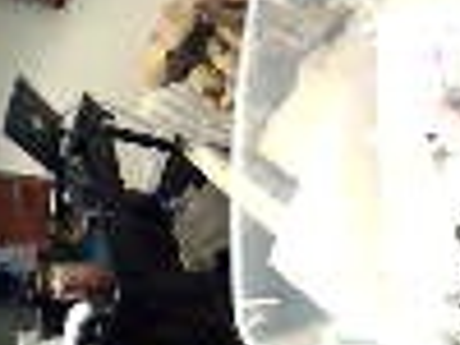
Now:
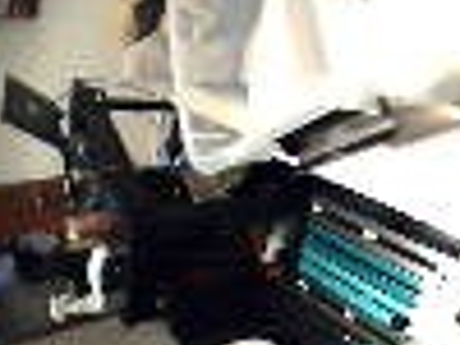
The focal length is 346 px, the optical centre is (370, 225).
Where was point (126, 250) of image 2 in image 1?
[109, 311]
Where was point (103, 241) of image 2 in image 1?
[87, 298]
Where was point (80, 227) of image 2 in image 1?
[66, 278]
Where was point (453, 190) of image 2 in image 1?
out of view
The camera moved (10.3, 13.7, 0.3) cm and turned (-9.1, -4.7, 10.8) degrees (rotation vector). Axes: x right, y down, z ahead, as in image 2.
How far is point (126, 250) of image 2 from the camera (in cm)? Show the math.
Same point in image 1: (109, 311)
Lens distortion: too large to triangulate
Depth ≈ 78.1 cm
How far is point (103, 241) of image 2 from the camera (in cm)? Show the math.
Same point in image 1: (87, 298)
Lens distortion: too large to triangulate
Depth ≈ 76.7 cm
